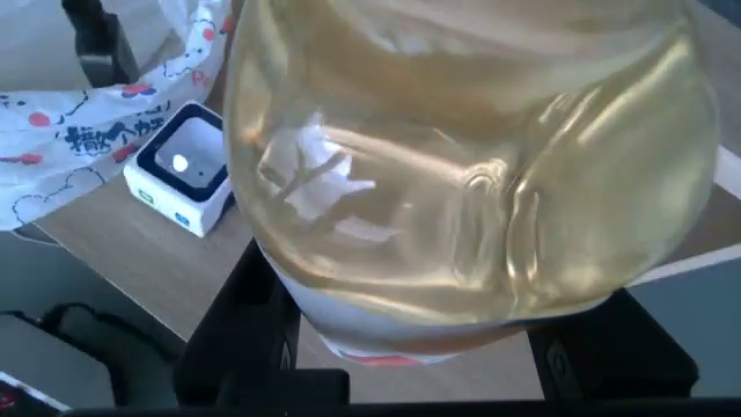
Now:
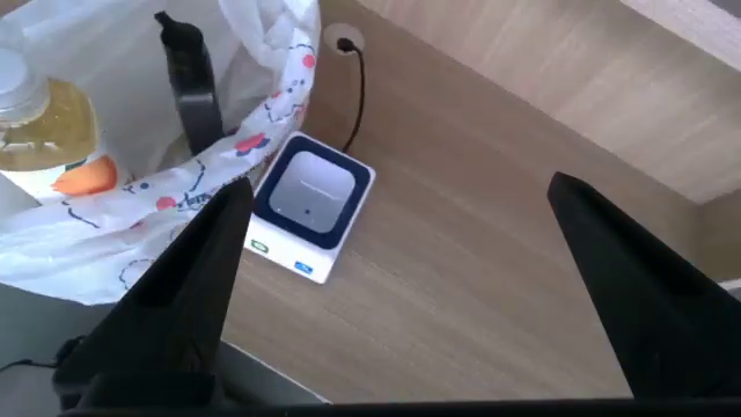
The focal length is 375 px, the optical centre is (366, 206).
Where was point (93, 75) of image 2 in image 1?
[20, 34]
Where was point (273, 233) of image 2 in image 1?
[154, 184]
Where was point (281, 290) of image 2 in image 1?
[165, 239]
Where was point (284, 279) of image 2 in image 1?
[170, 231]
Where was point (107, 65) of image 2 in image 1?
[35, 26]
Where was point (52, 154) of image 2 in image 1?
out of view
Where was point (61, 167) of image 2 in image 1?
out of view
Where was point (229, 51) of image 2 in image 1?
[161, 28]
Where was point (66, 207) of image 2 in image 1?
out of view
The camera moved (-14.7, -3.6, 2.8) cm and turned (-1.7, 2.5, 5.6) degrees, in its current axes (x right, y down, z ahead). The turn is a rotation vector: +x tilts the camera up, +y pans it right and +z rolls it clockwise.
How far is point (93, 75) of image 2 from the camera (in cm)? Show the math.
Match in image 1: (20, 34)
Lens distortion: small
With the camera's turn undone = (20, 34) rotated by (1.7, -2.5, -5.6) degrees = (-33, 50)
Parallax in x = -33 - 93 = -126 px
Pixels from centre = -33 - 366 = -399 px
Depth = (focal length × move right - pixels from centre × move ahead) / parallax = (375 × (-14.7) - (-399) × 2.8) / (-126) = (-5512.5 - (-1117.2)) / (-126) = -4395.3 / (-126) = 34.9 cm
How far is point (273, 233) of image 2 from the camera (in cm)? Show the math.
Match in image 1: (154, 184)
Lens distortion: small
With the camera's turn undone = (154, 184) rotated by (1.7, -2.5, -5.6) degrees = (130, 194)
Parallax in x = 130 - 273 = -143 px
Pixels from centre = 130 - 366 = -236 px
Depth = (focal length × move right - pixels from centre × move ahead) / parallax = (375 × (-14.7) - (-236) × 2.8) / (-143) = (-5512.5 - (-660.8)) / (-143) = -4851.7 / (-143) = 33.9 cm
